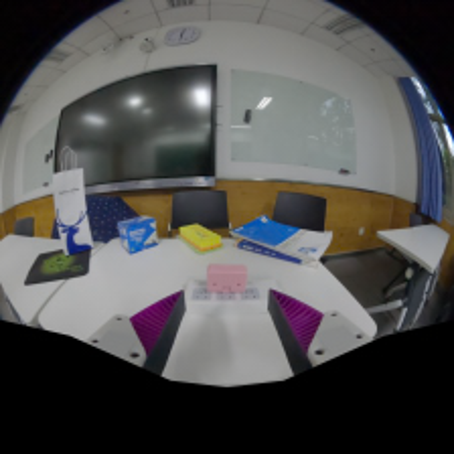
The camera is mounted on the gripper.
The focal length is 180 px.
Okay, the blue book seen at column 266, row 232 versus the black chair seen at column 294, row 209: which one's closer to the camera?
The blue book.

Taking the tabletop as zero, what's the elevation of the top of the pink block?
8.4 centimetres.

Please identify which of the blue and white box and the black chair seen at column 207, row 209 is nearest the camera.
The blue and white box.

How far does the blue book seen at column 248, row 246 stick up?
1.9 centimetres.

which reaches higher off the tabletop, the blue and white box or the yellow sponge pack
The blue and white box.

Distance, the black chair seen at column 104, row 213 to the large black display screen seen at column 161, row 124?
84.7 centimetres.

